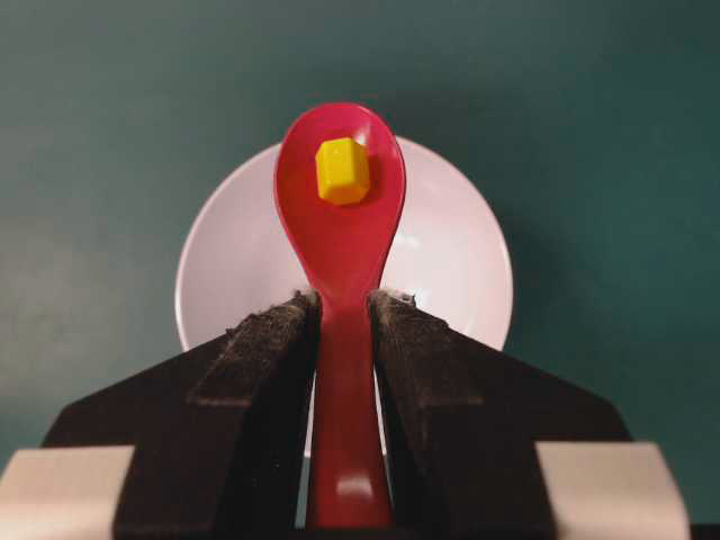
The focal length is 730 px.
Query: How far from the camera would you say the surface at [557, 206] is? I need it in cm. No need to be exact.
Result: About 40 centimeters.
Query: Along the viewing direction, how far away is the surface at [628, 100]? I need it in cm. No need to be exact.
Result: 42 centimeters.
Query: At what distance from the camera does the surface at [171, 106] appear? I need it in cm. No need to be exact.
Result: About 44 centimeters.
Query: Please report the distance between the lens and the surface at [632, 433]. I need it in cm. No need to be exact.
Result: Its depth is about 37 centimeters.
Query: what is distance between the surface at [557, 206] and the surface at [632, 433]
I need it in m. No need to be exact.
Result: Roughly 0.13 meters.
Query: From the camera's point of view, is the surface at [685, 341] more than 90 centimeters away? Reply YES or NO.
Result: NO
